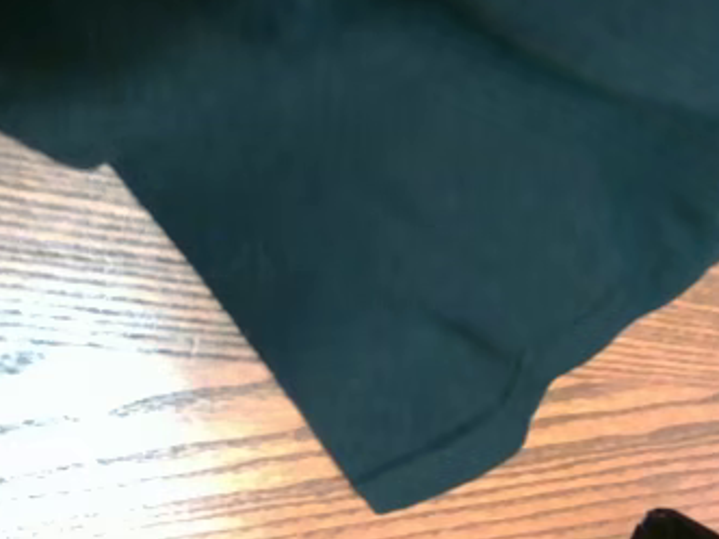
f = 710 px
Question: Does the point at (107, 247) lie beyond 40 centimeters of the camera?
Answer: no

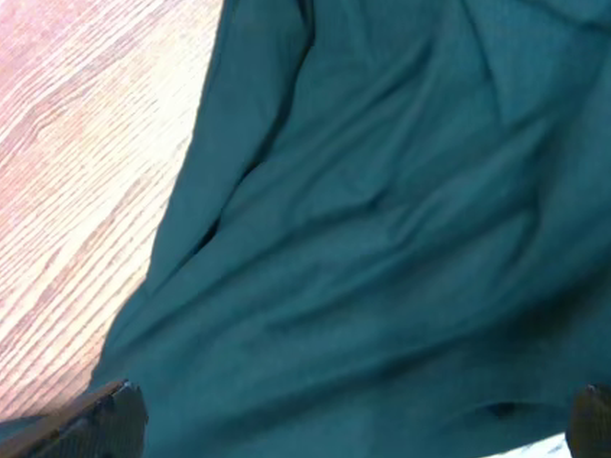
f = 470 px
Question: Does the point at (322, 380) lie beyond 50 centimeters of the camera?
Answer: no

